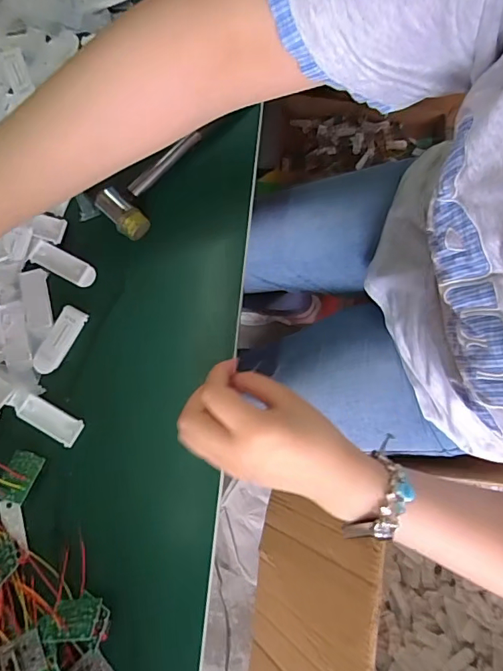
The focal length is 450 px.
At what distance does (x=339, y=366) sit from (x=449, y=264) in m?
0.289

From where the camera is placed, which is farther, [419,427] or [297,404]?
[419,427]

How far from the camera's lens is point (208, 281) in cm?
38.9

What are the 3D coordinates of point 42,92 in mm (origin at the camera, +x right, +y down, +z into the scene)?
(-120, -140, 253)

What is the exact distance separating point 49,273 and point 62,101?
0.550 ft

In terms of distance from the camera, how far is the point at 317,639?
0.634 m

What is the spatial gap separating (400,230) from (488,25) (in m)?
0.315

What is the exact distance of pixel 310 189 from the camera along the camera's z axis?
63.2 cm

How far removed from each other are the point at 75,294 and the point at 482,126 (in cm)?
32.1

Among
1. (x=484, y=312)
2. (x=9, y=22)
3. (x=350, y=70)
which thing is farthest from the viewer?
(x=9, y=22)

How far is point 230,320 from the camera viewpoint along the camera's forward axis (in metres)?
0.391

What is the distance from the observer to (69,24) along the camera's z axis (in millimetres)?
416

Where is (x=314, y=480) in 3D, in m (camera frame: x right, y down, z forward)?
(0.043, 0.097, 0.311)

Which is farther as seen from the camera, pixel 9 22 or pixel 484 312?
pixel 9 22

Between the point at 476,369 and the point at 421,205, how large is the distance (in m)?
0.275

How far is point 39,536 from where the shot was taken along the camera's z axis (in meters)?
0.358

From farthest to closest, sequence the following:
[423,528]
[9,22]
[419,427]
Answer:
[419,427] > [9,22] > [423,528]

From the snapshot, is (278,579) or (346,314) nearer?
(346,314)

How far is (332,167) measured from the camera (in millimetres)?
1143

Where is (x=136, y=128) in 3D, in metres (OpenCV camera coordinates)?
(-0.072, -0.130, 0.275)

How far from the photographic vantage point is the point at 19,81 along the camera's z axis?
40.8 centimetres

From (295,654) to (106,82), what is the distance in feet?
2.427

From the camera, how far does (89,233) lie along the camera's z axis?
39.2 cm
